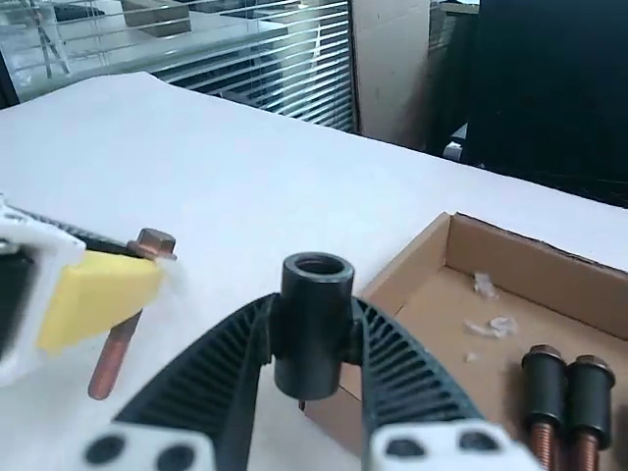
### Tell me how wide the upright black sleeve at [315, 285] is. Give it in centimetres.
2.0 cm

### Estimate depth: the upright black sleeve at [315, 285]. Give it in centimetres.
11.9 cm

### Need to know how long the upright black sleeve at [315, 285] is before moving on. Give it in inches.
1.7 in

